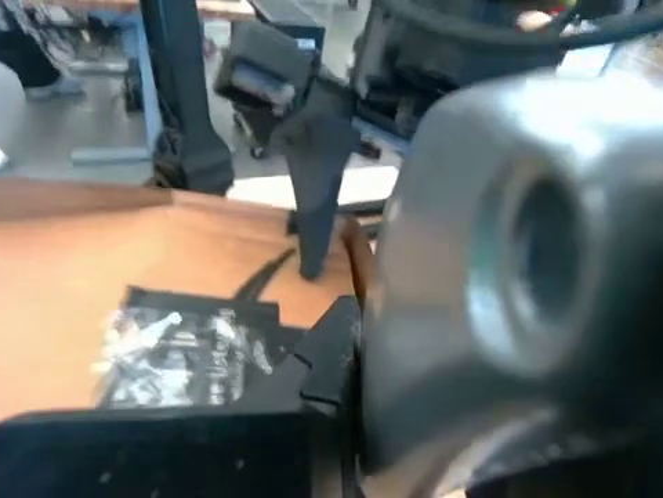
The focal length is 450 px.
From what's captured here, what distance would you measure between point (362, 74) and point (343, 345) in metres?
0.20

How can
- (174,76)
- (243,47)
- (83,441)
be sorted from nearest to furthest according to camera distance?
(83,441) < (243,47) < (174,76)

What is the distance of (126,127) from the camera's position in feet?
7.56

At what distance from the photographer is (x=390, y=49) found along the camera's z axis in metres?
0.23

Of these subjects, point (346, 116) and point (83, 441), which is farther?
point (346, 116)

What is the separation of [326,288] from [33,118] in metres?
2.53

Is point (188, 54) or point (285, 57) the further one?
point (188, 54)

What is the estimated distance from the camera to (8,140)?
80.43 inches

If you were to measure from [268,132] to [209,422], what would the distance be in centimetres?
22.0

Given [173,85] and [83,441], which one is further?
[173,85]

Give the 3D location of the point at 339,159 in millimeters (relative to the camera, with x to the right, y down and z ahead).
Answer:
(4, -45, 226)

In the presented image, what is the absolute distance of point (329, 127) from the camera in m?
0.22

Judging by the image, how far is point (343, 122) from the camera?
0.738 ft

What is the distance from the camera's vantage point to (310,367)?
0.237ft

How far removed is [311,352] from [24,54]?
279.3 cm

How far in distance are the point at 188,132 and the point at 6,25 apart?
168.2 centimetres

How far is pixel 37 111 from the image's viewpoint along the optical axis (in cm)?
227.6

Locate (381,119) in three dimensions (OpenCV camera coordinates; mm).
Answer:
(27, -69, 237)

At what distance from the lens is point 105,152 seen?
6.757ft

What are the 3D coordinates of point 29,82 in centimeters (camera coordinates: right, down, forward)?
(-154.4, -85.4, 234.9)

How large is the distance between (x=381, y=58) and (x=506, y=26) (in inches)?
2.49

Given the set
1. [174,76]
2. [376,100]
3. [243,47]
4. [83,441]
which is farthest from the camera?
[174,76]

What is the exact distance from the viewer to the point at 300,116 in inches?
8.43
